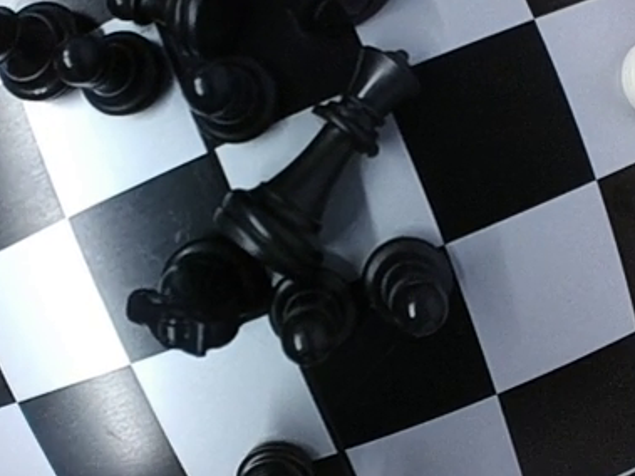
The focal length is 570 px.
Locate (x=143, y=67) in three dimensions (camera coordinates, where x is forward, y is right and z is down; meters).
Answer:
(0.095, -0.030, -0.030)

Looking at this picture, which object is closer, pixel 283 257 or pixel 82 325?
pixel 283 257

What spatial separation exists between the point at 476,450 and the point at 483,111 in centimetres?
6.5

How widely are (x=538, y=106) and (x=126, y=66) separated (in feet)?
0.240

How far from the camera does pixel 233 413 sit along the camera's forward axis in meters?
0.109

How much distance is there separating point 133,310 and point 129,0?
54mm

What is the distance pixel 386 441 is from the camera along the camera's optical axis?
10.8cm

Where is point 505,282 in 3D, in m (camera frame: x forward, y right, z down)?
(0.102, 0.035, 0.008)

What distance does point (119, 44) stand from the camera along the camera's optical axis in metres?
0.092

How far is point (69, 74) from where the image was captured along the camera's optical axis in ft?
0.260

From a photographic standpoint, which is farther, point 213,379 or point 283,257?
point 213,379

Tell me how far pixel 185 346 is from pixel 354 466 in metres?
0.051

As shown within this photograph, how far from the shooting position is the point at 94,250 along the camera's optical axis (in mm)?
106

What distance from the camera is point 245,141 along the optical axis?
0.097m

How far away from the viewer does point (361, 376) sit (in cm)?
10.6

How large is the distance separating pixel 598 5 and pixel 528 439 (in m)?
0.085

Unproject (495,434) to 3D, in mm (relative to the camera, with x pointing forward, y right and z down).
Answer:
(106, 36, 39)

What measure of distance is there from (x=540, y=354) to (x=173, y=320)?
6.9cm

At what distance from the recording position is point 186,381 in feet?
0.355

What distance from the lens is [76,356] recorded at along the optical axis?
0.109 meters
